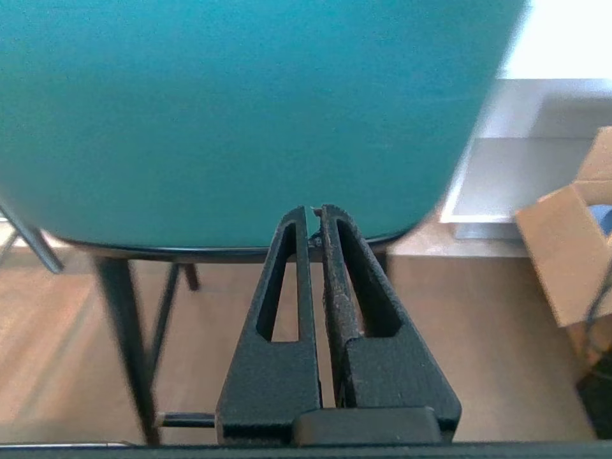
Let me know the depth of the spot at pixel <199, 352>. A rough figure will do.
I'd estimate 81 cm.
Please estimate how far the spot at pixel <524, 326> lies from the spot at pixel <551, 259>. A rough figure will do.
Around 16 cm, point to point.
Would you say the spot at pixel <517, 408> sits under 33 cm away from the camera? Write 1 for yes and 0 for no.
0
